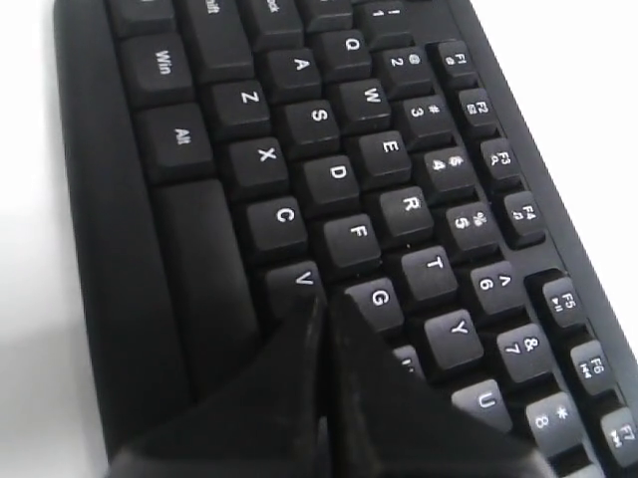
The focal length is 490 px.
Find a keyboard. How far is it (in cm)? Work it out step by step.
Position in the image: (271, 153)
Edge pixels: (76, 238), (577, 238)
Size in the image = 577 − 76 = 501 px
True size ≈ 15.0 cm
Distance = focal length × true size / size in the image = 490 × 15.0 / 501 = 14.7 cm
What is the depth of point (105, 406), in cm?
11.8
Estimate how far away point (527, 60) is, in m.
0.21
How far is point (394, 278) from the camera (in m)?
0.14
